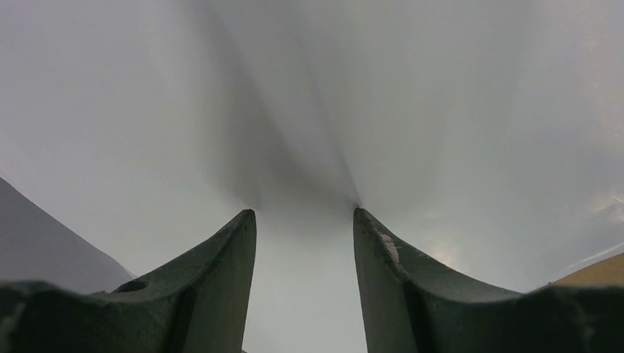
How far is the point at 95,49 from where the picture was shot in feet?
0.437

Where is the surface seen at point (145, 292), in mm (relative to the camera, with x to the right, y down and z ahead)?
(-32, 22, 66)

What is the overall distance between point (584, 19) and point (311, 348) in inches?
8.10

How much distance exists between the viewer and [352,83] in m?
0.124

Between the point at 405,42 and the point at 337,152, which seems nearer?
the point at 405,42

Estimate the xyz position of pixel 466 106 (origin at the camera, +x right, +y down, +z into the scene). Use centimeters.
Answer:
(5.3, -2.4, 12.1)

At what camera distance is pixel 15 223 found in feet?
0.662

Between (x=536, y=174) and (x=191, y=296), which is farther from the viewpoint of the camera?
(x=536, y=174)

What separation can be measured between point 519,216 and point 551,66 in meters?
0.060

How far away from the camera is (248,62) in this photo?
12.6 cm

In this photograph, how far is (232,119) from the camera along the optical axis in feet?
0.458

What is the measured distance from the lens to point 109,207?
0.179 meters

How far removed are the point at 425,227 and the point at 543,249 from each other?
0.161ft

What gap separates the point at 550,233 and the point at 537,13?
87 millimetres

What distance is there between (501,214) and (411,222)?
0.035m

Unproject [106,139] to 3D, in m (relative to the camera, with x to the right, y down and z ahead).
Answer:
(-0.092, -0.017, 0.156)

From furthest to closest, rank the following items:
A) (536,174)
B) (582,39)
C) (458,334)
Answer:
(536,174), (582,39), (458,334)

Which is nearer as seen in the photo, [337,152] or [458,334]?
[458,334]

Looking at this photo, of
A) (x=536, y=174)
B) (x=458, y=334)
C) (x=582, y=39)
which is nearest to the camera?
(x=458, y=334)

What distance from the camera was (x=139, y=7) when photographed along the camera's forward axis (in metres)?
0.122

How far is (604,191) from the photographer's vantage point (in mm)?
129

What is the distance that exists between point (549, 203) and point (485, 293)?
9.4 centimetres

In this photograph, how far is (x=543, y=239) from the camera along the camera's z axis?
0.475ft
